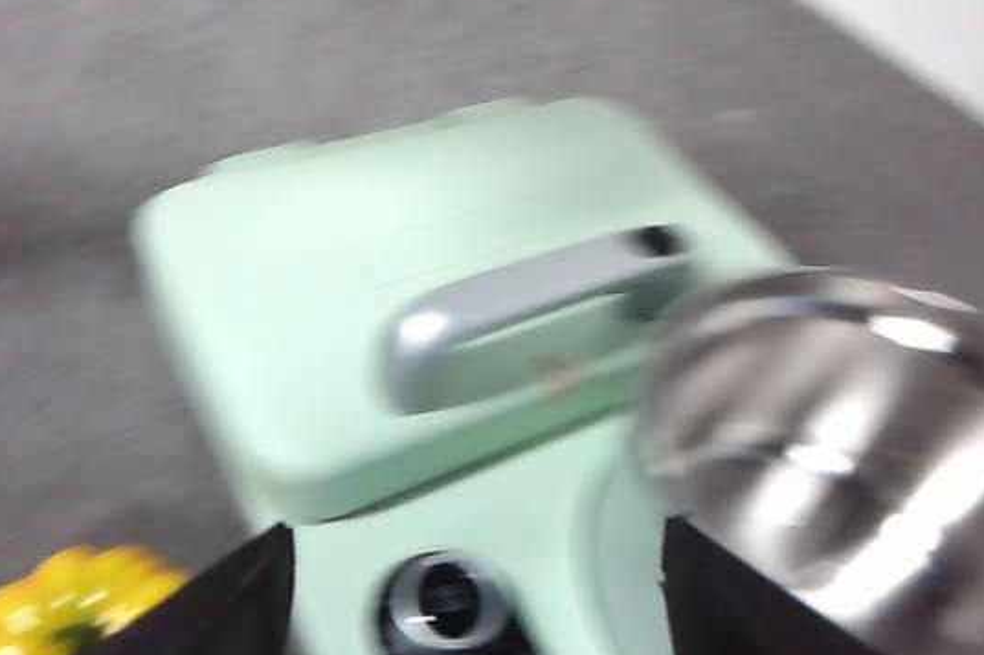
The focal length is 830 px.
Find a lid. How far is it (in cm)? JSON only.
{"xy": [292, 261], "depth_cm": 33.9}
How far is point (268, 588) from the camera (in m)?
0.108
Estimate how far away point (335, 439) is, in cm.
28.9
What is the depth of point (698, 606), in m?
0.104
